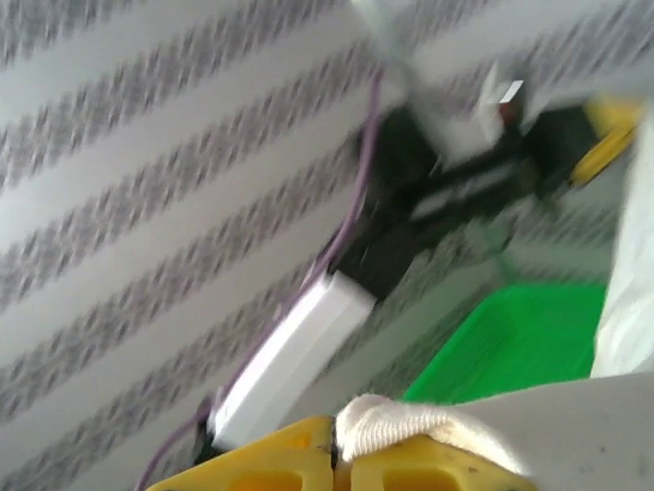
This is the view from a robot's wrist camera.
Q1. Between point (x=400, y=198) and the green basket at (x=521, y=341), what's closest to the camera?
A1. The closer one is point (x=400, y=198).

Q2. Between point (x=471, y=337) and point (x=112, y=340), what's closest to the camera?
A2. The closer one is point (x=112, y=340).

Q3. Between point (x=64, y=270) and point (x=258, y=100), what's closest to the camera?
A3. The closer one is point (x=64, y=270).

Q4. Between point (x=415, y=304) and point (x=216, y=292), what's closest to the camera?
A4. The closer one is point (x=216, y=292).

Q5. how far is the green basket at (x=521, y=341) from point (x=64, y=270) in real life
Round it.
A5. Roughly 79cm.

